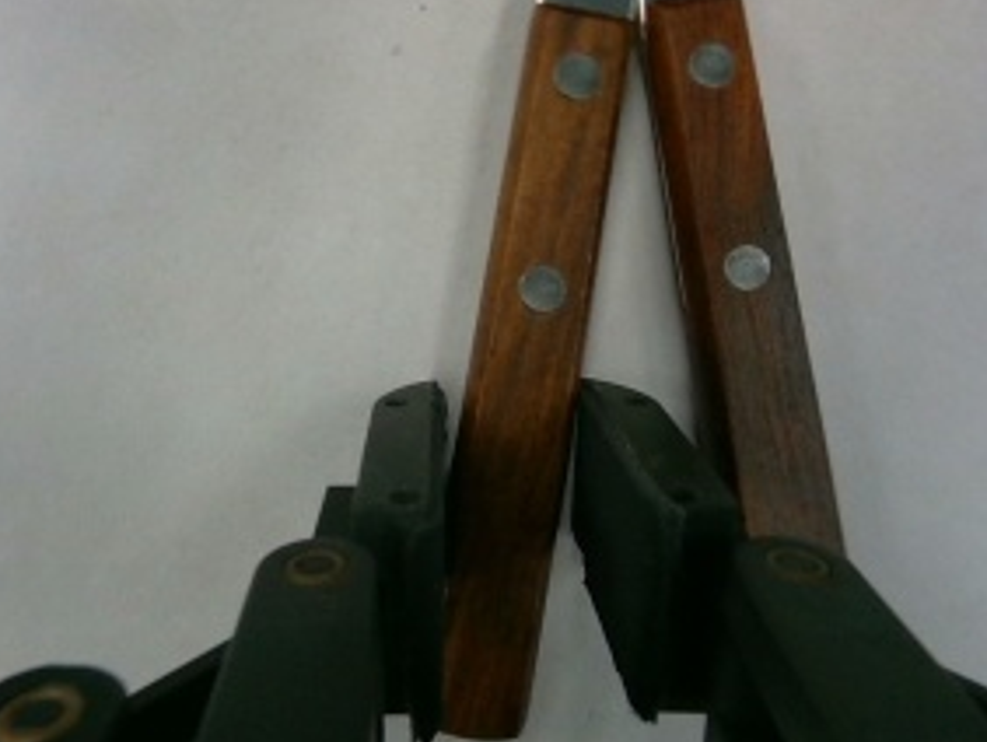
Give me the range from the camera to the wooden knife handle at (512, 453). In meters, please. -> Approximately 0.090 m
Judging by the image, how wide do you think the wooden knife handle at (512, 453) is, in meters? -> Approximately 0.012 m
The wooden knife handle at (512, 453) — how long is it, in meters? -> Approximately 0.094 m
